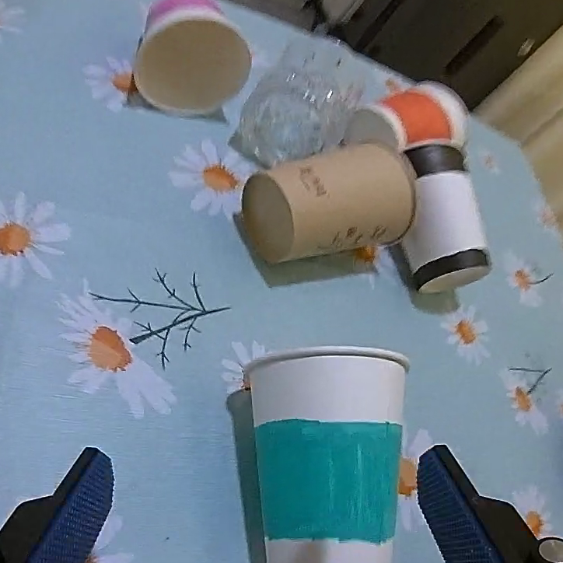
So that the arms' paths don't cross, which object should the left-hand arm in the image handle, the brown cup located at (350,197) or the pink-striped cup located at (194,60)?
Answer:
the pink-striped cup
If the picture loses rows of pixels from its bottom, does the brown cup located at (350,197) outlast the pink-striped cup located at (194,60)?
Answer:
no
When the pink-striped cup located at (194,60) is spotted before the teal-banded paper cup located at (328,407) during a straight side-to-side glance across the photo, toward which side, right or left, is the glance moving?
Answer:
right
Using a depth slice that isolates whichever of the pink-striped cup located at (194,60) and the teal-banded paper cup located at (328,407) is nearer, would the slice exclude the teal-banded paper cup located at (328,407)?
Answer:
no
